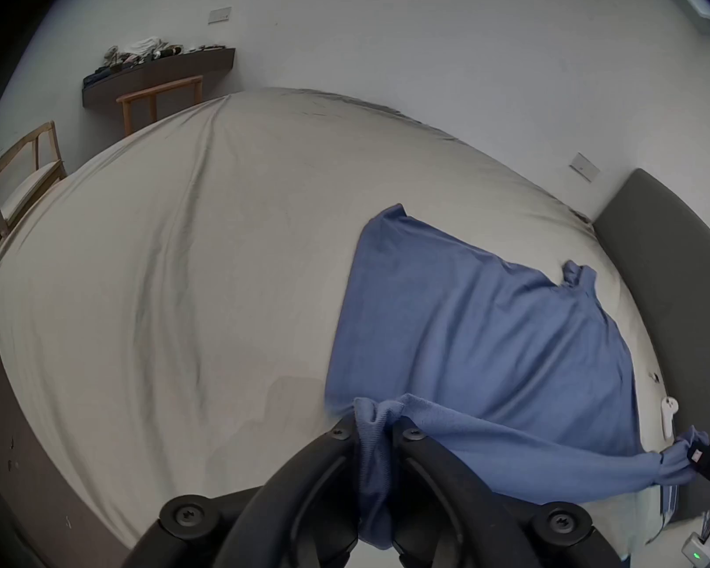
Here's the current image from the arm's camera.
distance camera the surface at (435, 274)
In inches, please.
around 14.0 inches

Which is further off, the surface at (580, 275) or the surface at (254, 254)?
the surface at (580, 275)

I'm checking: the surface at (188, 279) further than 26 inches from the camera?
no

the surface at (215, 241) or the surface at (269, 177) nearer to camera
the surface at (215, 241)

